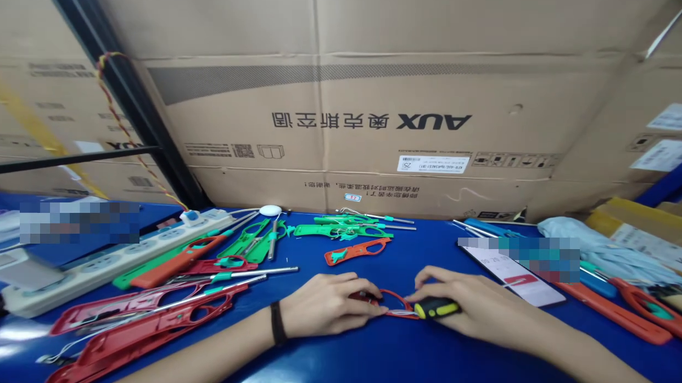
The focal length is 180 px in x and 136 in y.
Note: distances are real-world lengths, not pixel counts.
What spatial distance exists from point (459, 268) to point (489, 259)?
0.239ft

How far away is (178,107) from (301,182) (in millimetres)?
324

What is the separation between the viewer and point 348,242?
0.386 m

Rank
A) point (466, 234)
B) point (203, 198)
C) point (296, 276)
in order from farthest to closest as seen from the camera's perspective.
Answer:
point (203, 198) → point (466, 234) → point (296, 276)

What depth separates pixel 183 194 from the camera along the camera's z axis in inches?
19.86

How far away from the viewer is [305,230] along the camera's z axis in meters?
0.426

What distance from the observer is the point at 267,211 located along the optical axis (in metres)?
0.498

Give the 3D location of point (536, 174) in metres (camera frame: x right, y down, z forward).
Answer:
(0.442, -0.052, 0.375)

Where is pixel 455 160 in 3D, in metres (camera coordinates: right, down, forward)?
(0.246, -0.088, 0.363)

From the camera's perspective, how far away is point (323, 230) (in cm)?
41.8

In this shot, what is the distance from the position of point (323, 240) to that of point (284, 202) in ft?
0.653

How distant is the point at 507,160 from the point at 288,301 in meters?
0.509

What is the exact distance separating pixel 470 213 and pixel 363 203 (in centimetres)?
29.2

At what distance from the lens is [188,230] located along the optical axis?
0.406 meters

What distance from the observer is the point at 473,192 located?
41.3 cm

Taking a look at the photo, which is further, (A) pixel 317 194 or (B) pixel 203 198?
(B) pixel 203 198

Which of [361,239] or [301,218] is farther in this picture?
[301,218]

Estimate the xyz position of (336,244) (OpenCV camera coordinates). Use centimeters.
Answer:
(-0.9, 15.3, 38.7)

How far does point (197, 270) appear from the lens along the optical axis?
0.329 meters

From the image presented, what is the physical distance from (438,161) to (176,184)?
0.658 metres

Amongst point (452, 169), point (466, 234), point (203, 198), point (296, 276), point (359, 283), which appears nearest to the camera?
point (359, 283)

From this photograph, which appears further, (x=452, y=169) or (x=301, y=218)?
(x=301, y=218)

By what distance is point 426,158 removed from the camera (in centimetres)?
36.9
